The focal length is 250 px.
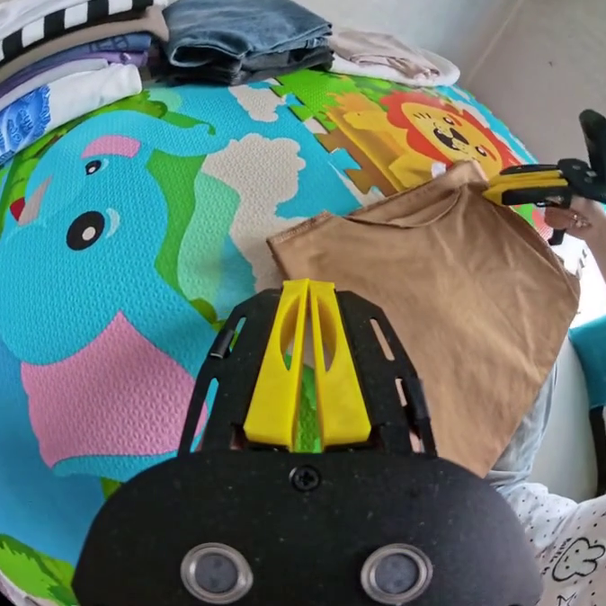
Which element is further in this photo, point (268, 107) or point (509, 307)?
point (268, 107)

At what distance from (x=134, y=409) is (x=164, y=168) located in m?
0.281

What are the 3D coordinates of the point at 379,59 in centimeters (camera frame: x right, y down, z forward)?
(19.7, -62.2, 44.4)

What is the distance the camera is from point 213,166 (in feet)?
0.937

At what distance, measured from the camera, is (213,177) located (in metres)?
0.280

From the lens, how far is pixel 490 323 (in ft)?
0.828

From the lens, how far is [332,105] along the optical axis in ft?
1.262

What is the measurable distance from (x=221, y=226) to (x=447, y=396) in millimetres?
292

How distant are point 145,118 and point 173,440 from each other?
451 mm

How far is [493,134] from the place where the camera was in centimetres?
51.1

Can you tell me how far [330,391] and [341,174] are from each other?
0.319 metres

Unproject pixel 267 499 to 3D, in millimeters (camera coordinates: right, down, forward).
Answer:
(-8, 42, 46)

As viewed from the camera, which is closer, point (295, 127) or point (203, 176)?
point (203, 176)

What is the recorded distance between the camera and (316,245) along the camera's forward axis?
24.0 centimetres

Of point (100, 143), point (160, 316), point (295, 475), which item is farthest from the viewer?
point (100, 143)

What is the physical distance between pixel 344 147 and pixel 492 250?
269 mm

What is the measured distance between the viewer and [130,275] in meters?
0.221

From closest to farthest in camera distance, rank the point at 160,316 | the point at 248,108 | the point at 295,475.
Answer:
the point at 295,475, the point at 160,316, the point at 248,108

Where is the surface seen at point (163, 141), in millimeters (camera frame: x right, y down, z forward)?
(-204, -226, 286)

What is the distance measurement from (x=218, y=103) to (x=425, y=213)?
1.250 ft

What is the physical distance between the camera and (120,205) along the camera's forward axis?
24.1 cm

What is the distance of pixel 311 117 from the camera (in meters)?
0.358

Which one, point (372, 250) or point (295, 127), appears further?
point (295, 127)
